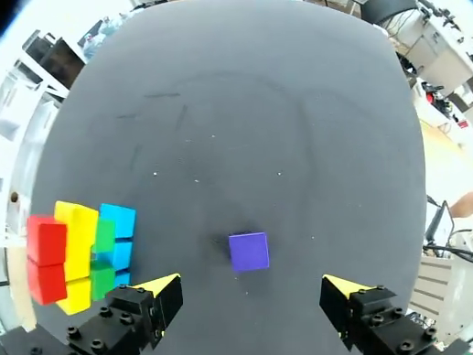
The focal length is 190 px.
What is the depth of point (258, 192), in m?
0.187
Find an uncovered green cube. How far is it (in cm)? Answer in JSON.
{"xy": [102, 275], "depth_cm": 12.9}
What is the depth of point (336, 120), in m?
0.197
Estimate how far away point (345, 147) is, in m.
0.192
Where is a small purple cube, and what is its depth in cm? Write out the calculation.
Position in the image: (248, 248)
Endpoints: (247, 233), (251, 270)
Size in pixels = sqrt((251 - 247)**2 + (270 - 233)**2) = 37 px
True size ~ 3.1 cm
Distance from the camera = focal length * true size / size in pixels = 190 * 3.1 / 37 = 15.9 cm
